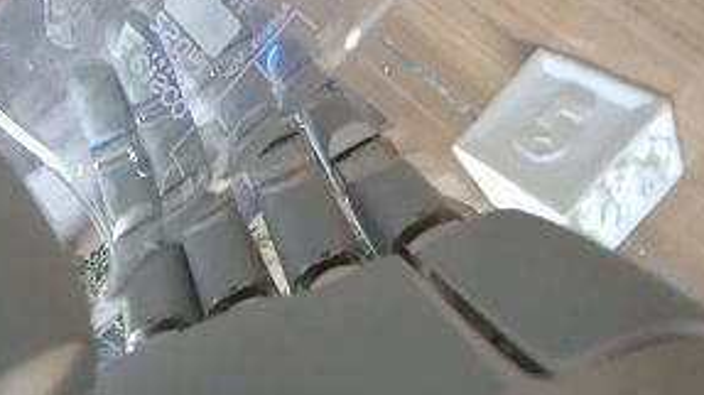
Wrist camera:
how far is point <631, 69> from the white box at <570, 148> in real life
(A) 5 centimeters
(B) 3 centimeters
(C) 2 centimeters
=> (B) 3 centimeters
camera to point <442, 165> distance pls
(A) 138 centimeters
(B) 94 centimeters
(C) 64 centimeters
(D) 44 centimeters
=> (C) 64 centimeters
What distance is the white box at <570, 148> from the camera at?
(A) 37 centimeters
(B) 23 centimeters
=> (B) 23 centimeters
Camera distance of point <455, 52>?
(A) 71 centimeters
(B) 153 centimeters
(C) 15 centimeters
(D) 33 centimeters
=> (D) 33 centimeters
